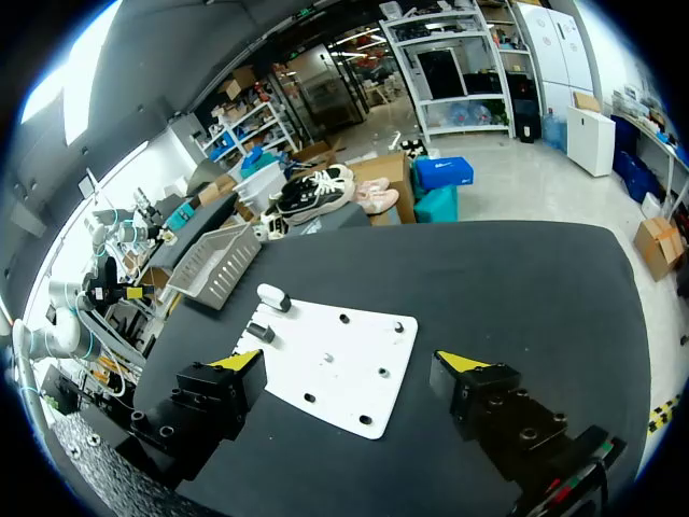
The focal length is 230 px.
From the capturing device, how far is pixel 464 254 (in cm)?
31.7

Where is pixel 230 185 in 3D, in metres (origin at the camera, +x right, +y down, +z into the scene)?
(-1.248, -0.894, 2.048)

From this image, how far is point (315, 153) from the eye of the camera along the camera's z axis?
2659 mm

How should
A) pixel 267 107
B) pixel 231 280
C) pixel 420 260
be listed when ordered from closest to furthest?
pixel 420 260 < pixel 231 280 < pixel 267 107

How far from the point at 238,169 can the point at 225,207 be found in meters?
1.506

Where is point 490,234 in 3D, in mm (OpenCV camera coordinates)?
(233, -60, 320)

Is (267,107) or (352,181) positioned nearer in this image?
(352,181)

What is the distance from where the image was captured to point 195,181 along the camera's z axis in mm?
3171

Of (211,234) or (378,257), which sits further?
(211,234)

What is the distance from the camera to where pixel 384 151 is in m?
2.645

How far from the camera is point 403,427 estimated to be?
0.200m

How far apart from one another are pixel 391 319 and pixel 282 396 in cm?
18.6

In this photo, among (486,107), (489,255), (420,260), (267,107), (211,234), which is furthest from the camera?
(267,107)

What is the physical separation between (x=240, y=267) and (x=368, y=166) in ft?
3.417

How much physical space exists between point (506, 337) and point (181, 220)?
7.826 feet

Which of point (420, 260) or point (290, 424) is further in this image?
point (420, 260)

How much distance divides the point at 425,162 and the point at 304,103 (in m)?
2.966

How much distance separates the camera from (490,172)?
1.626 meters

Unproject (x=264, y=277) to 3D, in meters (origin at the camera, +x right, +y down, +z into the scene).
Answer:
(-0.194, 0.016, 0.495)

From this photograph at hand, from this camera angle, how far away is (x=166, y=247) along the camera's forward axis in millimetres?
1541

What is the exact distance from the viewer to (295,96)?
8.901ft

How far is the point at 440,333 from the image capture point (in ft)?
0.843

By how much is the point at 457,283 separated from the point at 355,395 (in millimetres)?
200
